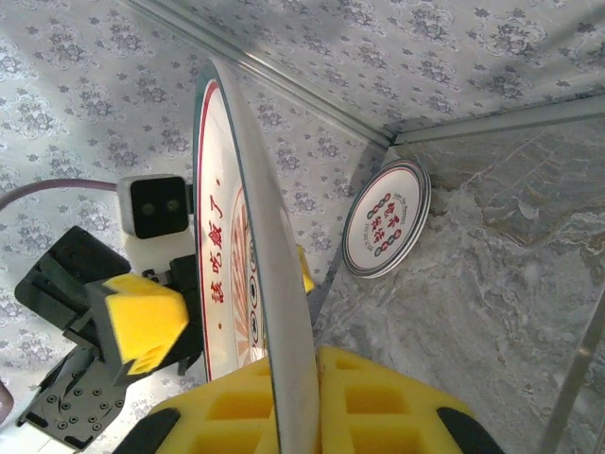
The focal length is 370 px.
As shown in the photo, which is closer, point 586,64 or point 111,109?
point 586,64

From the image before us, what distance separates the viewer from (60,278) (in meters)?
0.28

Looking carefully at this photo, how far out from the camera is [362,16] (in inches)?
16.70

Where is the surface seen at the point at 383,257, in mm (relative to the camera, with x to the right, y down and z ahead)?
(118, 45, 549)

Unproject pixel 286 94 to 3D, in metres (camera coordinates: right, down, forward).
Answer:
(-0.031, -0.246, 0.680)

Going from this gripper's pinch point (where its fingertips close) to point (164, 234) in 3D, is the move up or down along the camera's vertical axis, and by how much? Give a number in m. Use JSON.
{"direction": "up", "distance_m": 0.031}

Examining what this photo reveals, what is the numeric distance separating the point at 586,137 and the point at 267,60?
1.571 feet

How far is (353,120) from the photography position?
0.71m

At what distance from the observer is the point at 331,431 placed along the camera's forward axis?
0.184 ft

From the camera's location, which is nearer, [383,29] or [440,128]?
[383,29]

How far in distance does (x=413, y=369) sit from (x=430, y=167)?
296 millimetres

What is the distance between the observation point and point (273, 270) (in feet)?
0.20

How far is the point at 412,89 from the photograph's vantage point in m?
0.54

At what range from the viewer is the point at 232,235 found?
0.17 meters

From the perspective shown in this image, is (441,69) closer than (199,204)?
No

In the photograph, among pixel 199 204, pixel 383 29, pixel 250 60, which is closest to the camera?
pixel 199 204

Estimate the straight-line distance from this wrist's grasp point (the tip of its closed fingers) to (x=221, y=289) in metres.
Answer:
0.10

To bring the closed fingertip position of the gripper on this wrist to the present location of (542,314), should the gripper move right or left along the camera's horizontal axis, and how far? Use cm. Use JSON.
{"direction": "right", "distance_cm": 21.8}

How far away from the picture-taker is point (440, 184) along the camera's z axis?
1.738 ft

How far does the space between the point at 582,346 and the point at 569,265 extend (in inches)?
2.85

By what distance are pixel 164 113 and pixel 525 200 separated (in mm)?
546

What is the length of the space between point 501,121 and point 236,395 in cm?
53.4

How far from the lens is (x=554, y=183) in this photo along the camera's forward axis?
37.4 cm

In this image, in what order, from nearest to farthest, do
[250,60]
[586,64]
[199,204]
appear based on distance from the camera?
1. [199,204]
2. [586,64]
3. [250,60]

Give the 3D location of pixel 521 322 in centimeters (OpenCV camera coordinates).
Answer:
(20.8, 9.0, 35.0)

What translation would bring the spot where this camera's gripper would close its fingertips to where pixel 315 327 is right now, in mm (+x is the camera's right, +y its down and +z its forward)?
(20, 152, 595)

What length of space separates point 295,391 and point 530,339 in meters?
0.36
